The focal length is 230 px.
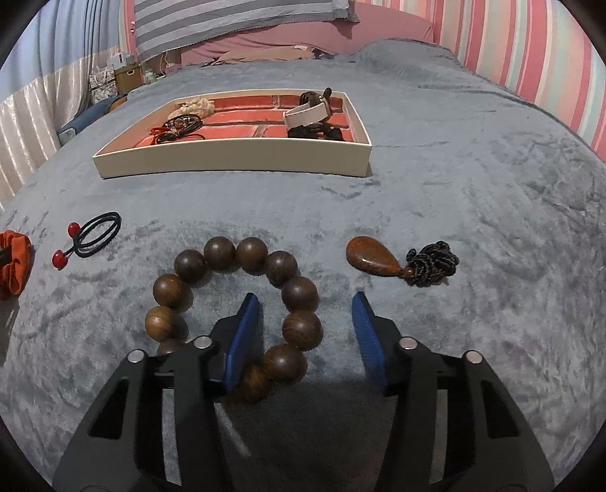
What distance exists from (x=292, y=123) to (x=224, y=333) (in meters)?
0.256

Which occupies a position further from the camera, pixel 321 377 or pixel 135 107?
pixel 135 107

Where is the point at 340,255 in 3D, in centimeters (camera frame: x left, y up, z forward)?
(-2.4, -0.9, 15.0)

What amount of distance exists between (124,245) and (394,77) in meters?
0.992

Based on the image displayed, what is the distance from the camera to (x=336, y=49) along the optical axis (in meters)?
1.273

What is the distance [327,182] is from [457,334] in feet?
0.516

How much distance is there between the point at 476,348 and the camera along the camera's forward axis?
0.336 ft

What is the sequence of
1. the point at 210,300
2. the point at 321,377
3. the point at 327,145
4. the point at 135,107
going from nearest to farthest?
the point at 321,377
the point at 210,300
the point at 327,145
the point at 135,107

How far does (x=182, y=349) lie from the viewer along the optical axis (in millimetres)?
69

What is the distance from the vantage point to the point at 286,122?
0.871ft

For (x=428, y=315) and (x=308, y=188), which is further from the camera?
(x=308, y=188)

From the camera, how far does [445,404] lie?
0.084m

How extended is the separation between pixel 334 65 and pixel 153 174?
113.5cm

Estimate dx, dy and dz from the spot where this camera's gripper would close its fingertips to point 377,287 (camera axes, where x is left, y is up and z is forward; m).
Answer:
(-0.043, 0.009, 0.004)

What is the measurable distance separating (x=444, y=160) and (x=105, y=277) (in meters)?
0.358

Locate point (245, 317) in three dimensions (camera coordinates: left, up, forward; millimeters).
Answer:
(24, -33, 94)

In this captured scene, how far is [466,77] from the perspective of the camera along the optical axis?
0.431 m

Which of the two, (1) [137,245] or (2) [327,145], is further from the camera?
(2) [327,145]

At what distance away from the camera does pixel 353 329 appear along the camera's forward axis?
0.116m

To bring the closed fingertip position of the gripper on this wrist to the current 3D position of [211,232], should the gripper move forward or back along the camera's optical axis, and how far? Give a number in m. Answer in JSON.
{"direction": "forward", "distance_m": 0.026}

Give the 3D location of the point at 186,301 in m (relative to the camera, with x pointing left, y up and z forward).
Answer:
(0.066, -0.034, 0.118)

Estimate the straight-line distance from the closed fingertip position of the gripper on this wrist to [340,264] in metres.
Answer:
0.035

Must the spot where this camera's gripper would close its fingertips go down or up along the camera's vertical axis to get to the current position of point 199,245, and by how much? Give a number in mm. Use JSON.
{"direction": "up", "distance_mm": 34}

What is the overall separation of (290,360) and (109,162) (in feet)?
0.953

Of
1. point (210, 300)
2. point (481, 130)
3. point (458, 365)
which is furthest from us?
point (481, 130)

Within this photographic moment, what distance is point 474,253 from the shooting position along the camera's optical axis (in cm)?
14.3

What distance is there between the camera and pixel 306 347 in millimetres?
104
